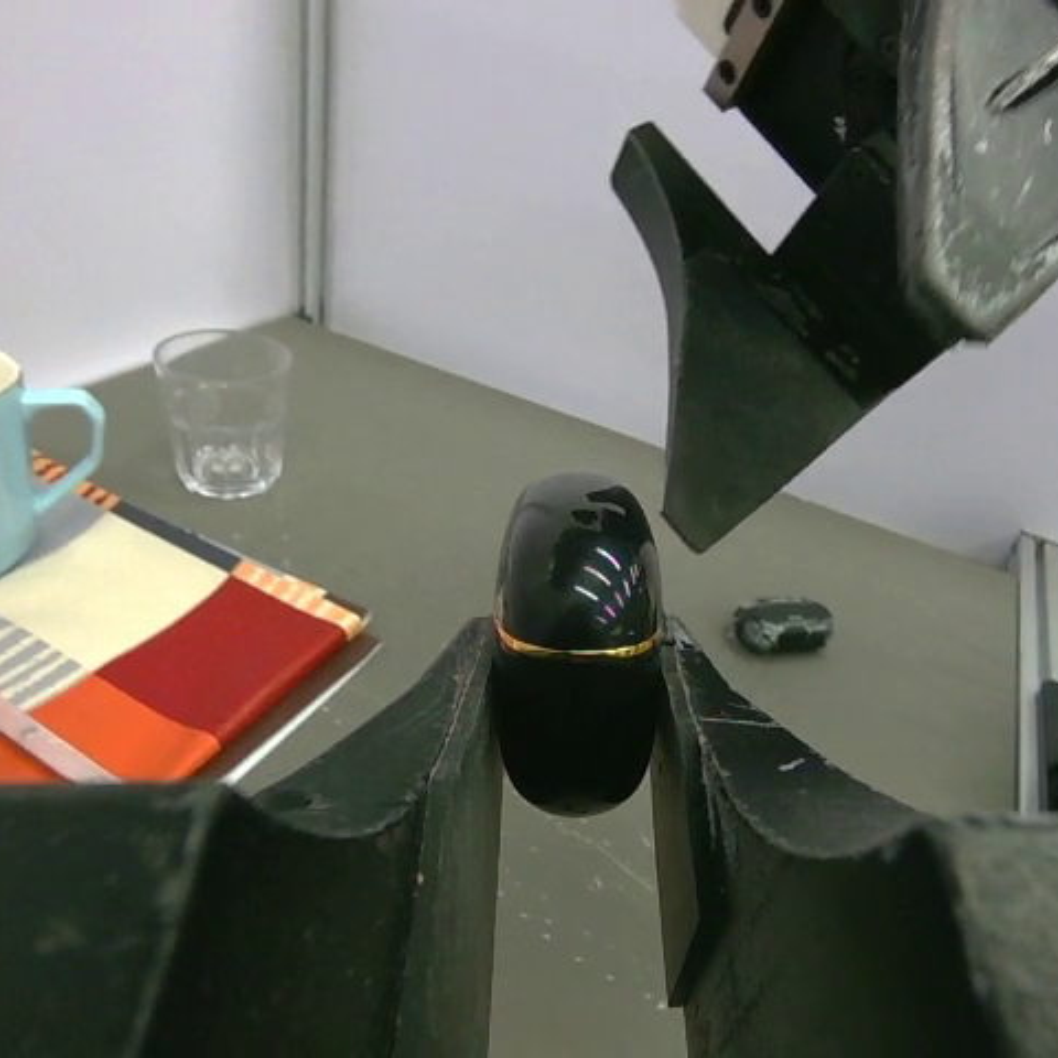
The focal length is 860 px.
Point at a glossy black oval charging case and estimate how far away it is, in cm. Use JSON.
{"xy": [580, 640], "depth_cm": 10.5}
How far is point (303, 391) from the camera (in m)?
0.720
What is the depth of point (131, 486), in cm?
56.4
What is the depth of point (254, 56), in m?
0.742
